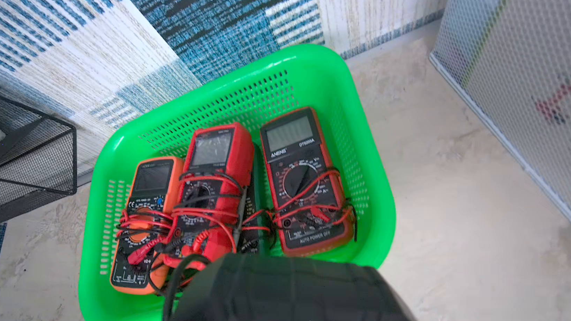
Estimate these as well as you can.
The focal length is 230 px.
The width across the red meter at x=314, y=219 works out to 9.0 centimetres.
The object referred to as the red meter at x=314, y=219 is roughly 18.9 centimetres long.
From the viewpoint of this photo, the red meter at x=314, y=219 is 27.8 centimetres away.
